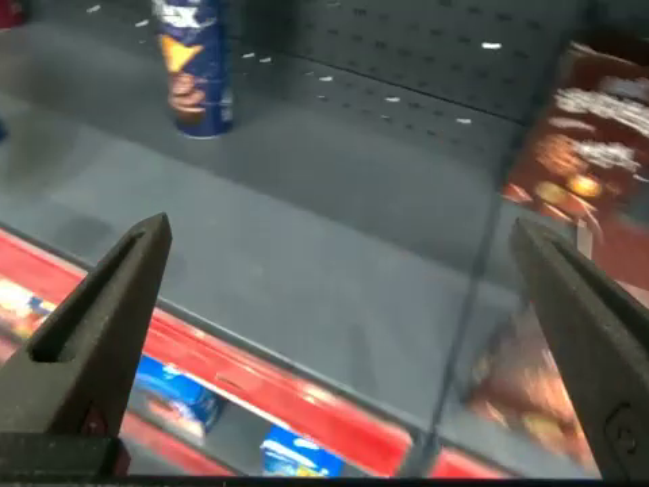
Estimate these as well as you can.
In this image, the depth of the spot at pixel column 572, row 119 is roughly 34.9 centimeters.
The depth gap between the spot at pixel column 423, row 386 and the farther spot at pixel column 404, row 250 is 7.3 centimeters.
The Euclidean distance from the spot at pixel column 572, row 119 to the spot at pixel column 423, row 386 measures 23.6 centimeters.
Of the spot at pixel column 477, row 351 and the spot at pixel column 191, row 50, the one in front from the camera's view is the spot at pixel column 477, row 351.
